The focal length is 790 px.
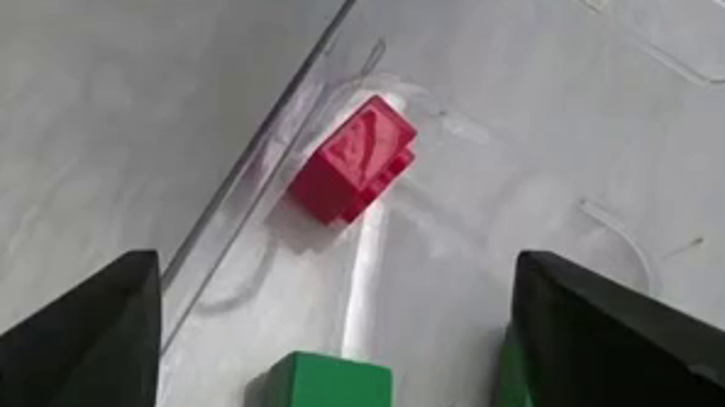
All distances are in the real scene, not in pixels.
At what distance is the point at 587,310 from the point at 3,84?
219mm

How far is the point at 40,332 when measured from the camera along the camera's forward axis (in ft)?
0.248

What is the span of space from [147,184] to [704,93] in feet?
0.811

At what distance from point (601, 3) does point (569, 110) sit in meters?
0.064

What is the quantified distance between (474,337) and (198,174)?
108 millimetres

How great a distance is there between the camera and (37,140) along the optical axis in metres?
0.245

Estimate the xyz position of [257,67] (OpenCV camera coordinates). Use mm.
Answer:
(-39, -50, 286)

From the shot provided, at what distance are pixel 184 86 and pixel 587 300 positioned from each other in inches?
8.18

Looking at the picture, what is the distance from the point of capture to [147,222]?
0.249 m

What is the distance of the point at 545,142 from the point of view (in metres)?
0.320

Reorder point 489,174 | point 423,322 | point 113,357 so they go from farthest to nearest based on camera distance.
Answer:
point 489,174
point 423,322
point 113,357

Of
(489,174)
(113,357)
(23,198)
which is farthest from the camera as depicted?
(489,174)

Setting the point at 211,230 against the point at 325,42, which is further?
the point at 325,42

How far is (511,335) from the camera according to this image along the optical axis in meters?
0.279

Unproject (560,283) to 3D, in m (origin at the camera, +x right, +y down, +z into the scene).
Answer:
(0.023, 0.009, 0.097)

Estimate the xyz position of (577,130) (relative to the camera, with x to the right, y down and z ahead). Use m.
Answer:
(0.084, -0.030, 0.328)

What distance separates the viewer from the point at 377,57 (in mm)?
307

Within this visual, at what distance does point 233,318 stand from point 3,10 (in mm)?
132

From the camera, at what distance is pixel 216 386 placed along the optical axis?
239 mm

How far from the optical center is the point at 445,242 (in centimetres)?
28.7

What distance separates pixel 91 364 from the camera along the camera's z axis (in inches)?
2.88

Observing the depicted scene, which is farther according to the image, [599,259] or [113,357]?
[599,259]

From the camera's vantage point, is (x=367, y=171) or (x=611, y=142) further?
(x=611, y=142)
